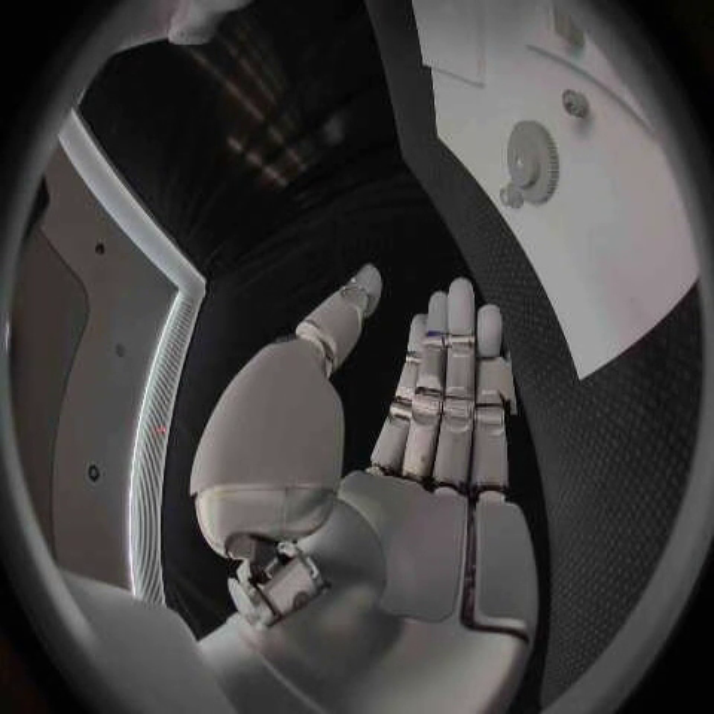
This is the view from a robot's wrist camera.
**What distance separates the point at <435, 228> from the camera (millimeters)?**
Approximately 923 mm

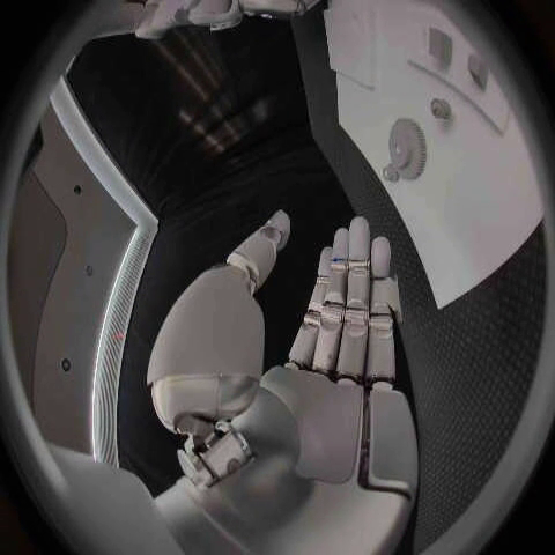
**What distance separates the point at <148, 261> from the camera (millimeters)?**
Approximately 1414 mm

